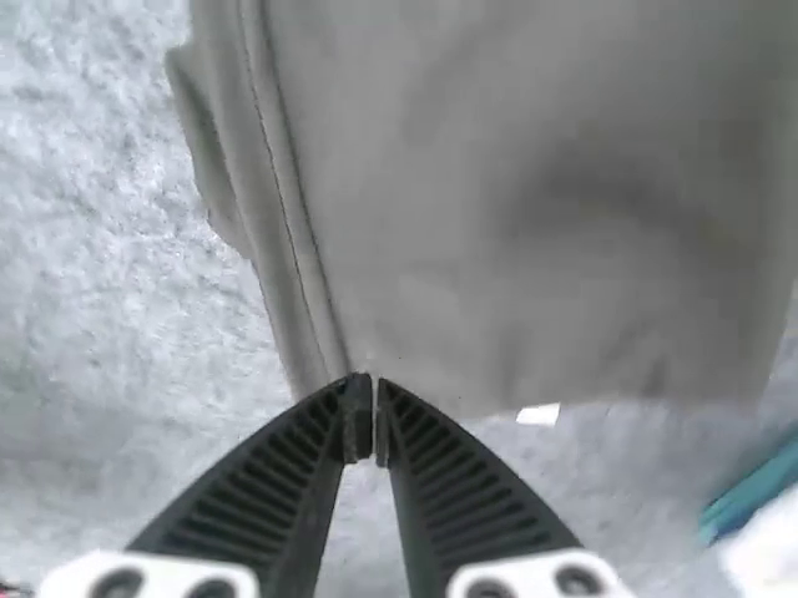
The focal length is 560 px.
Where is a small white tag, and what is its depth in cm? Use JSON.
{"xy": [538, 414], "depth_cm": 22.5}
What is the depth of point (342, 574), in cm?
26.5
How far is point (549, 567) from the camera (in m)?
0.075
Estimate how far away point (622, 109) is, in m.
0.176
